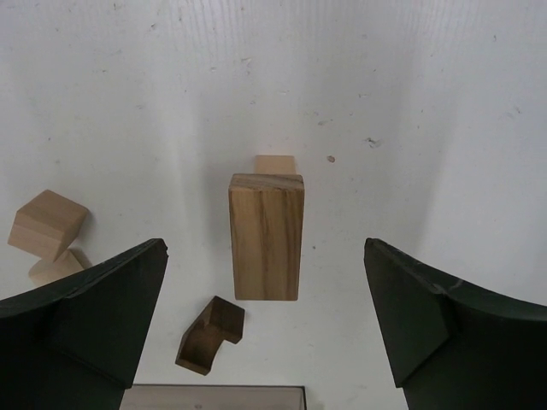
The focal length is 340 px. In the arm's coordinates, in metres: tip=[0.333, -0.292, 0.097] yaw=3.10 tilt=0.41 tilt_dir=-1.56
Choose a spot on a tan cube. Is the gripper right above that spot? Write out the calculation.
Tan cube: pixel (48, 222)
Going straight down, the gripper lands at: (262, 246)
Gap right in the image ≈ -0.139 m
Gap up in the image ≈ -0.019 m (as if seen from straight overhead; perspective puts the point's pixel above the landing spot)
Image right, in the arm's axes = (cos(yaw), sin(yaw)) = (cos(3.10), sin(3.10)) = (-0.999, 0.042)
Image up, in the arm's axes = (-sin(yaw), cos(yaw)) = (-0.042, -0.999)
Move = gap right × image right + gap up × image up = -0.139 × (-0.999, 0.042) + (-0.019) × (-0.042, -0.999) = (0.140, 0.013) m
Goal = tip + move = (0.333, -0.292) + (0.140, 0.013) = (0.473, -0.279) m
Distance to move = √(0.140² + 0.013²) = 0.141 m
Lined up (within 0.02 m)? 0.141 ≥ 0.02, so no
